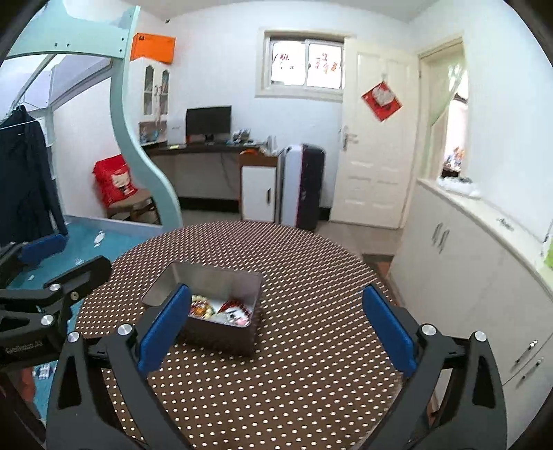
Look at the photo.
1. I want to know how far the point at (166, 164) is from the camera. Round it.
229 cm
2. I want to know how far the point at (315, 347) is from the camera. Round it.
25 cm
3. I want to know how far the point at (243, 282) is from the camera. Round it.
29 cm
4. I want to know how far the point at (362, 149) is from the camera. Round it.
191 cm
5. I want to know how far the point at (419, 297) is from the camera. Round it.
93 cm
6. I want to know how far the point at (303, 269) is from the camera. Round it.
41 cm
